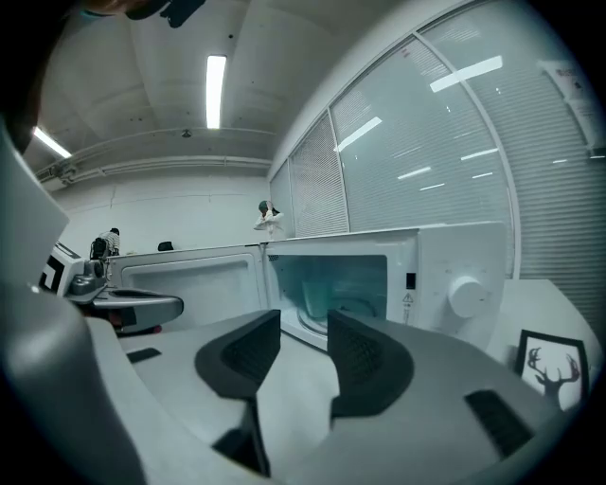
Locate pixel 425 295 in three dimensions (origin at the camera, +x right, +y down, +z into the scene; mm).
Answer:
(138, 61, 126)

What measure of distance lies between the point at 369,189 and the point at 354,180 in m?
0.174

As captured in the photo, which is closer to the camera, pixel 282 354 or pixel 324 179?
pixel 282 354

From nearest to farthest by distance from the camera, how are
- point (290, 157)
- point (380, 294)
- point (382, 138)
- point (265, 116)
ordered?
point (380, 294) → point (382, 138) → point (290, 157) → point (265, 116)

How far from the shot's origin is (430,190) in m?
0.602

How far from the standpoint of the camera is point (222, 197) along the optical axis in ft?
8.877

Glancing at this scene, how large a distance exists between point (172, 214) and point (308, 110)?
3.022 meters

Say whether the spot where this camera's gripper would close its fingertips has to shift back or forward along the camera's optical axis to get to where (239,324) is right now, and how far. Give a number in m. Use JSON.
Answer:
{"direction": "back", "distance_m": 0.040}

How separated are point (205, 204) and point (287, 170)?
1825 millimetres

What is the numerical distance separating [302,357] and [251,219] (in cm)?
299.3

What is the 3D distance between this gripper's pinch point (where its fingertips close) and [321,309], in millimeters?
251

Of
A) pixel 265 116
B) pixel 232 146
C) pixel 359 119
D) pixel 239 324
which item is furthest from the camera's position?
pixel 232 146

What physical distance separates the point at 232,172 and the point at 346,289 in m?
3.319

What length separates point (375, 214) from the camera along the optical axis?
3.090 ft

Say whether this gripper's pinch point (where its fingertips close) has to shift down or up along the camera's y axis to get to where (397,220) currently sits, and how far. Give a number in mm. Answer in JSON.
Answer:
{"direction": "up", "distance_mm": 185}

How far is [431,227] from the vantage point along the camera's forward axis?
12.0 centimetres

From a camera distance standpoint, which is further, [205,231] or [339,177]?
[205,231]

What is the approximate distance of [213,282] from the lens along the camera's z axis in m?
0.286

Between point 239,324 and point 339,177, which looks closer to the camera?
point 239,324

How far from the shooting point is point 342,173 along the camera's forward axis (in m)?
1.166

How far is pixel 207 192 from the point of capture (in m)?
2.578

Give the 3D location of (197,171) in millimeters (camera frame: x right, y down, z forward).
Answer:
(-2246, -1475, 2467)

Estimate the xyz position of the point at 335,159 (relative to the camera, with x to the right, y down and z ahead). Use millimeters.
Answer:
(306, -765, 1219)

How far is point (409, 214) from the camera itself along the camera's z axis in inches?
28.73

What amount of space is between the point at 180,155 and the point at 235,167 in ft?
3.917

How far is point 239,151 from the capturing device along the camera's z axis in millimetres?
2589

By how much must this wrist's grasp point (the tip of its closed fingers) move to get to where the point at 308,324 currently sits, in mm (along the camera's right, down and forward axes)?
(20, 149, 213)
